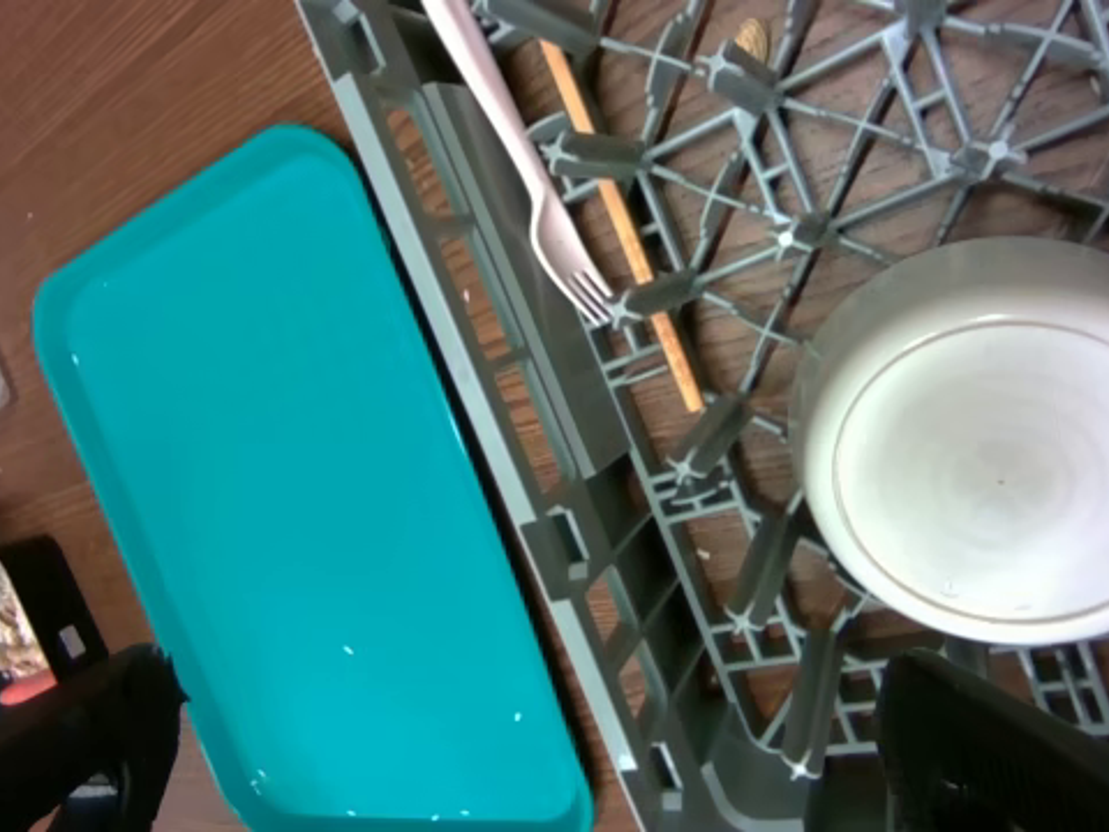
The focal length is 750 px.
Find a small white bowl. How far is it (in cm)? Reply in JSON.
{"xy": [1020, 447], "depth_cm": 18.7}
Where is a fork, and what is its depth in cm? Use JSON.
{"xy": [562, 253], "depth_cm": 30.3}
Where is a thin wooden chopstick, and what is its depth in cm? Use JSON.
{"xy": [557, 58], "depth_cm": 27.8}
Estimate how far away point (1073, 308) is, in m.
0.17
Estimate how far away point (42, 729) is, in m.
0.07
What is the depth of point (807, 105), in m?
0.27
